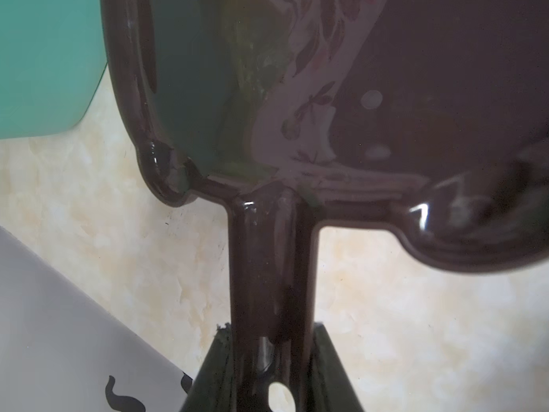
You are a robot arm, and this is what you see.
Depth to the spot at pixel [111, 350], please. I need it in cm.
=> roughly 33.3 cm
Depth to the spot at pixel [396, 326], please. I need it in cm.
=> roughly 19.9 cm
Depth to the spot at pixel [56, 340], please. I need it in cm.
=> roughly 32.0 cm
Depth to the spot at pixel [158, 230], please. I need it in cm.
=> roughly 25.1 cm
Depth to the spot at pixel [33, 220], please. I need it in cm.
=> roughly 31.0 cm
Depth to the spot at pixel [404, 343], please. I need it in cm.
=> roughly 20.0 cm
